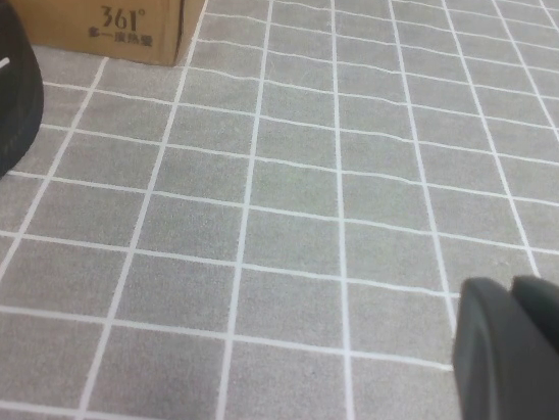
Input: how far away is the surface at [223, 200] from the camera in this shot
Output: 30.7 centimeters.
Input: What's the as-the-crow-flies distance from the surface at [176, 234] to the surface at [257, 99]?
Output: 12.5 centimeters.
Input: What distance separates the surface at [261, 210] from the camera?
Output: 30.6 centimeters.
Input: From the camera's point of view, is the surface at [536, 360] or the surface at [41, 105] farther away?
Output: The surface at [41, 105].
Input: Assess if the surface at [176, 234] is at a larger distance from the camera than the surface at [466, 68].
Output: No.
Input: Next, the distance between the surface at [466, 68] and the surface at [41, 105].
Output: 29.2 centimeters.
Input: Tell me the distance between the surface at [223, 200] and the surface at [261, 210].
Output: 2.0 centimeters.
Input: Is the surface at [257, 99] more than 69 centimeters from where the picture was taken?
Output: No.
